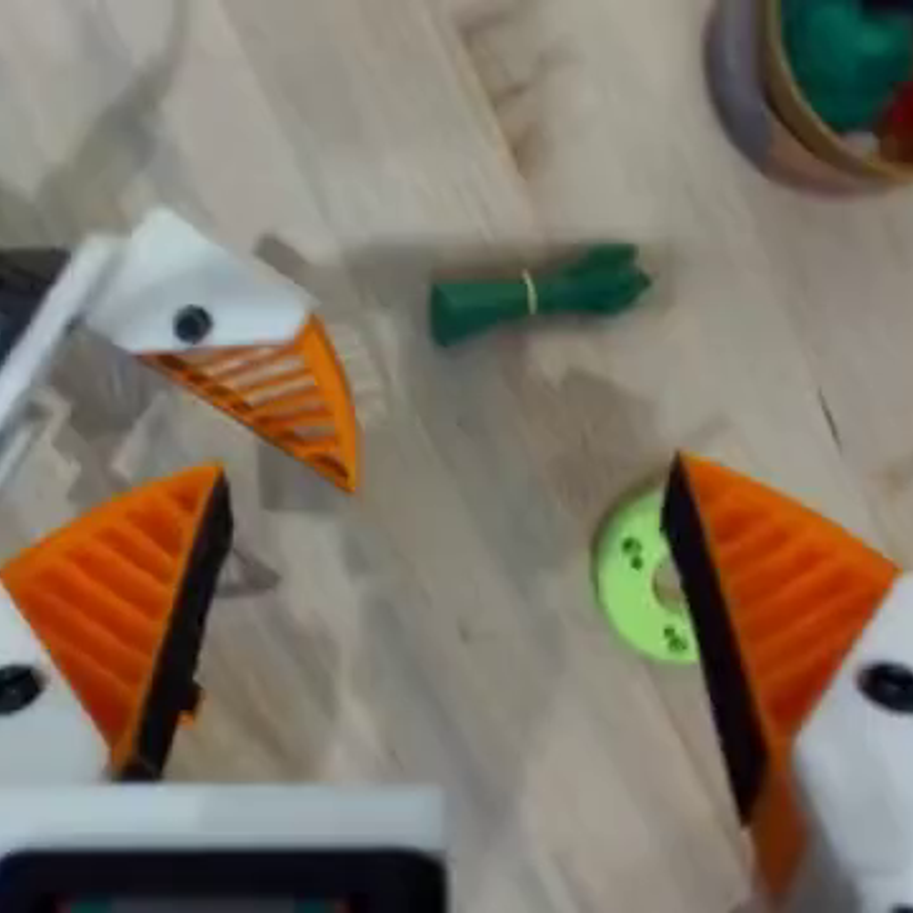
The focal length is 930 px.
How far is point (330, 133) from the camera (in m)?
0.427
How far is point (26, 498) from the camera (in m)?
0.456
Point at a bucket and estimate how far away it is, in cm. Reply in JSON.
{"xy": [911, 74], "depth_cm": 37.2}
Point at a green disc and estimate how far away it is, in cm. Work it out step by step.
Location: (635, 571)
Edge pixels: (621, 502), (653, 659)
Apparent size = √((653 - 621)² + (659 - 502)²) = 160 px
Actual size ≈ 7.9 cm
Depth = focal length × actual size / apparent size = 930 × 7.9 / 160 = 45.9 cm
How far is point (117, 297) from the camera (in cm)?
25.7
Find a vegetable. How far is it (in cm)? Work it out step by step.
Location: (541, 295)
Edge pixels: (429, 312), (643, 273)
Apparent size = √((643 - 429)² + (312 - 273)²) = 218 px
Actual size ≈ 9.9 cm
Depth = focal length × actual size / apparent size = 930 × 9.9 / 218 = 42.2 cm
